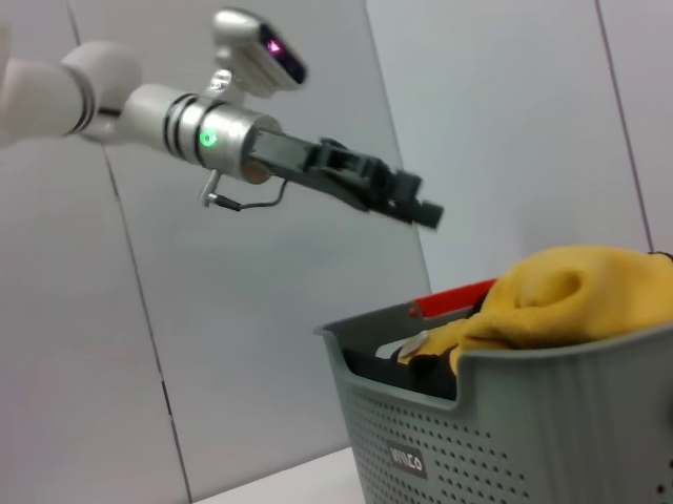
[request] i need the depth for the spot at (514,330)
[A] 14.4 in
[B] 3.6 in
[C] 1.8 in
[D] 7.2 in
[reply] [A] 14.4 in
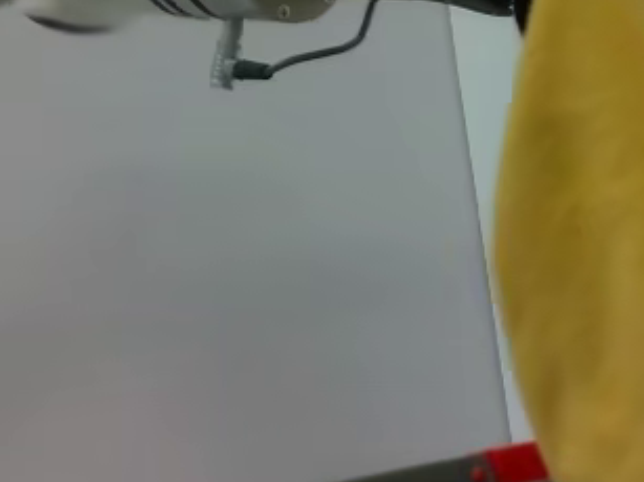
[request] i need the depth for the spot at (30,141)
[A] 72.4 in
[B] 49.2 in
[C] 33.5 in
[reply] [C] 33.5 in
